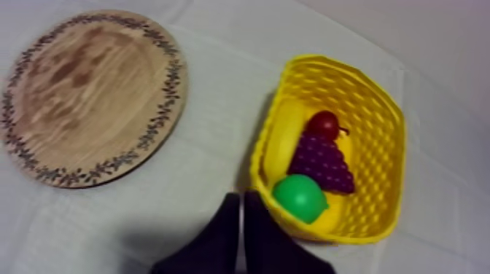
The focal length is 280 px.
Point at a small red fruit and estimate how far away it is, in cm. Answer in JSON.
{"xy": [322, 124], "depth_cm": 37.5}
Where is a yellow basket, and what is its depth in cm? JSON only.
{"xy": [367, 124], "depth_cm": 39.0}
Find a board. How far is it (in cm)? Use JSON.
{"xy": [91, 95], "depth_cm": 35.0}
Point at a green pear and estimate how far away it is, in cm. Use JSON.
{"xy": [300, 198], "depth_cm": 30.8}
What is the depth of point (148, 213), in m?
0.311
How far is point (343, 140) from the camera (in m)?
0.410
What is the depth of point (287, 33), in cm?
48.5
